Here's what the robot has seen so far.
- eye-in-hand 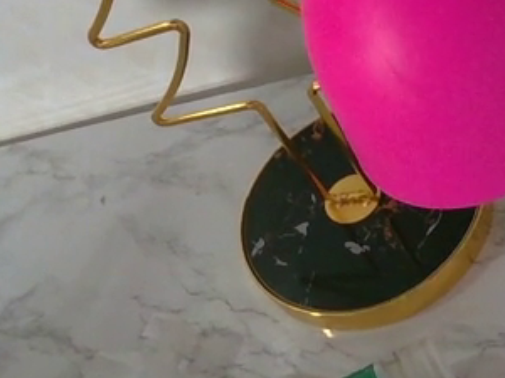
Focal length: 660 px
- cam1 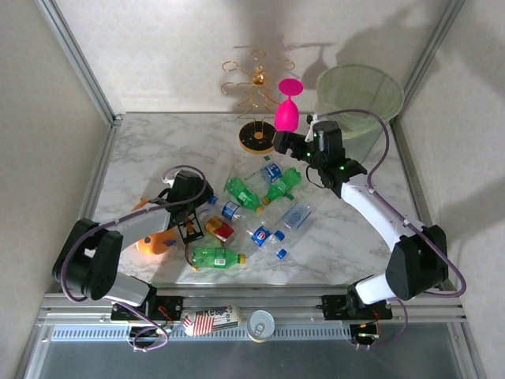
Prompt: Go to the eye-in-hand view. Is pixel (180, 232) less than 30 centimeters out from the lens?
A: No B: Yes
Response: A

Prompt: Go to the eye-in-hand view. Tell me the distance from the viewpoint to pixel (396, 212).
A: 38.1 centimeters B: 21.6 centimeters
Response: A

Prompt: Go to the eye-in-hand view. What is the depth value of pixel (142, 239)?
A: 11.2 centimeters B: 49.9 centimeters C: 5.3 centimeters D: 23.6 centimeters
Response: B

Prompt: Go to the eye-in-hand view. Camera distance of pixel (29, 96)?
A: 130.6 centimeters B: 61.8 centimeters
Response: B

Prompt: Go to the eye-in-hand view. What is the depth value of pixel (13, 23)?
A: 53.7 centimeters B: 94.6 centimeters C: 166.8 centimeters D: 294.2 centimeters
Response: A

